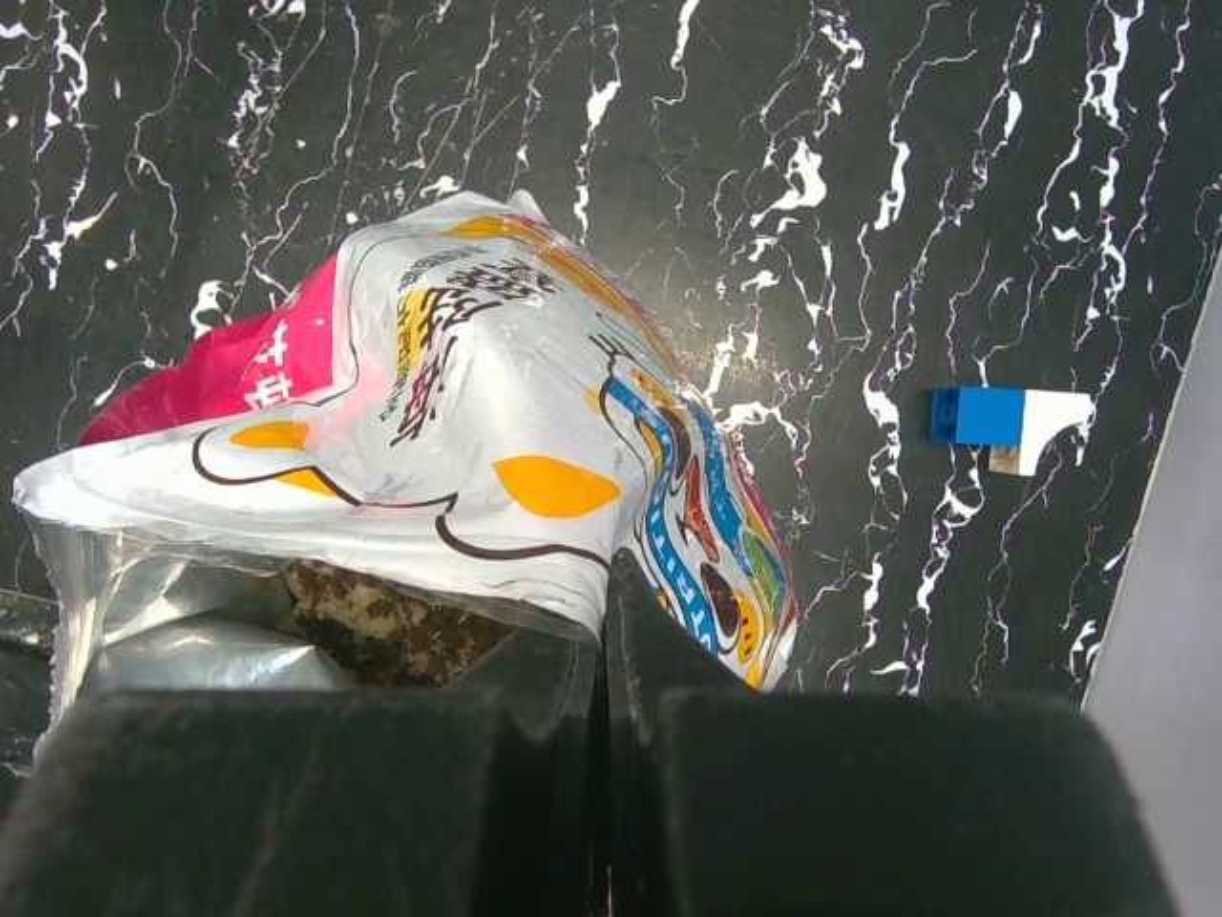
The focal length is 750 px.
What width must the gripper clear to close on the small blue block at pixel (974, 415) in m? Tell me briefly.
roughly 0.032 m
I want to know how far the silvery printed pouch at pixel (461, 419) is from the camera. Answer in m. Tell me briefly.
0.148 m or so.
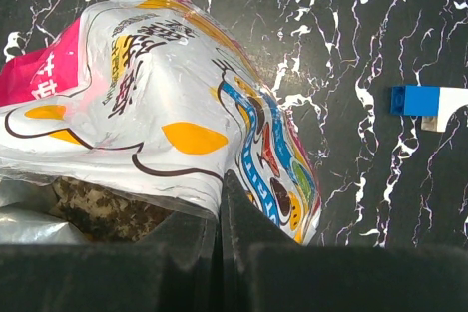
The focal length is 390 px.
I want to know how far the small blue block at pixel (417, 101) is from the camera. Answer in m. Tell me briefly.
0.417 m or so.
